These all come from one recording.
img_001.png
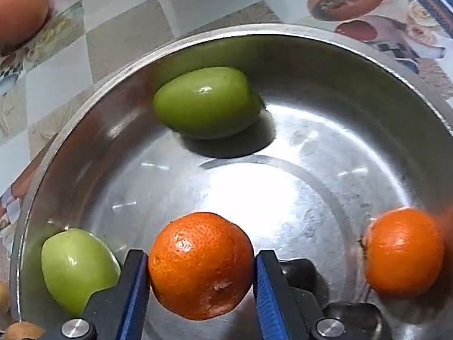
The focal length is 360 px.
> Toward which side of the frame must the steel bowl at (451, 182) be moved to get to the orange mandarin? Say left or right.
Left.
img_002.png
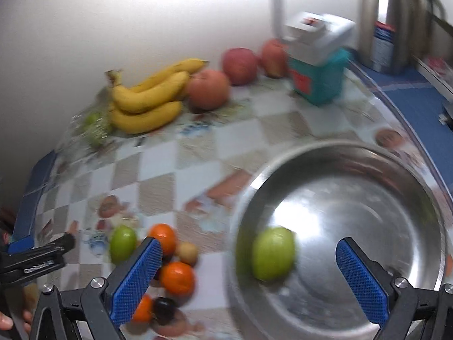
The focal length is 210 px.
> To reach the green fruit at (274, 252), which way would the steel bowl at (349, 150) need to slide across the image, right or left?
Left.
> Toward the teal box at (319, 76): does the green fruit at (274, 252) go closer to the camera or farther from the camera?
Farther.
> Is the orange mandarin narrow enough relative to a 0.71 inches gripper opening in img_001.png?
No.
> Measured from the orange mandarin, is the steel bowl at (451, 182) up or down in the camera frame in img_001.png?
Up.
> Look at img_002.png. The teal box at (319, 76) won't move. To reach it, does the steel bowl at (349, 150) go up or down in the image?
Up.
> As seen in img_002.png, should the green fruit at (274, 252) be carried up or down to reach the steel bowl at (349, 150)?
Up.
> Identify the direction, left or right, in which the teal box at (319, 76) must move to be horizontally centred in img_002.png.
Left.
